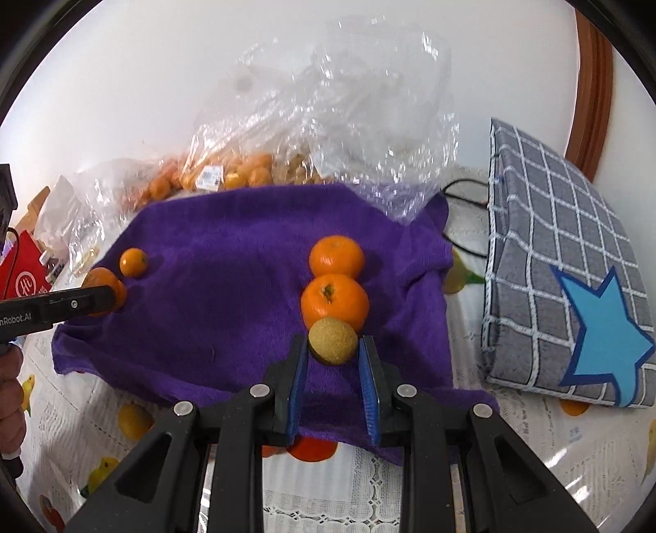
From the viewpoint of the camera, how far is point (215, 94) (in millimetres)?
295

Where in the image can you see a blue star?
(602,329)

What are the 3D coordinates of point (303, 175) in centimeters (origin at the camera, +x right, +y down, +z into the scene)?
(-3.4, -12.1, 27.9)

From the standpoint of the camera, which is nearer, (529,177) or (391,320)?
(391,320)

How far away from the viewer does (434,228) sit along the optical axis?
185mm

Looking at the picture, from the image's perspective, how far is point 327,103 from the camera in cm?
24.8

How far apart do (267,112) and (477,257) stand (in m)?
0.331

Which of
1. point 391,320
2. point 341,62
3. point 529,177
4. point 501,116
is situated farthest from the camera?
point 501,116

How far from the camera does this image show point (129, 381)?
118 mm

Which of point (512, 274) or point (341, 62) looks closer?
point (512, 274)

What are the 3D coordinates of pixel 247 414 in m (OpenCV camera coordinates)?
(-0.025, 0.040, 0.064)

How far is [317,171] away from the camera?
27.5 cm

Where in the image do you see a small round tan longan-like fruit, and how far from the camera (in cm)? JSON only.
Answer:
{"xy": [333, 341], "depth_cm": 11.1}

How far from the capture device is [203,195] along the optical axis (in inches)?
9.96

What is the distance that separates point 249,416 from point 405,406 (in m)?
0.048

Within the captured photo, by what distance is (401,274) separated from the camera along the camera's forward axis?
17.4cm

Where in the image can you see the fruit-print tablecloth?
[536,430]

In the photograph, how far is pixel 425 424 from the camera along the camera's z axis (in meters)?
0.059

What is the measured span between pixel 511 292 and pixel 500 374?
0.068 metres

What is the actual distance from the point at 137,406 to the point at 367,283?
0.647ft
